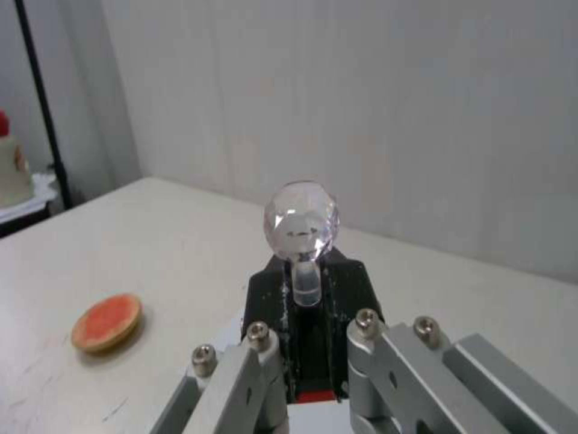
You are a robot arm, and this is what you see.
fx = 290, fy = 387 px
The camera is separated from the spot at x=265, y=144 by 44.3 centimetres.
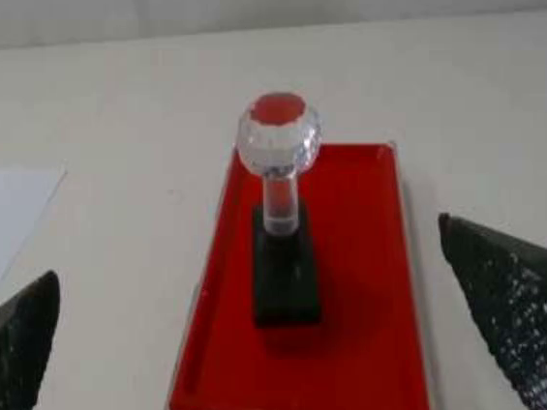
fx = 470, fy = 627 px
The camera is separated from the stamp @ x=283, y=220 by 18.9 centimetres.
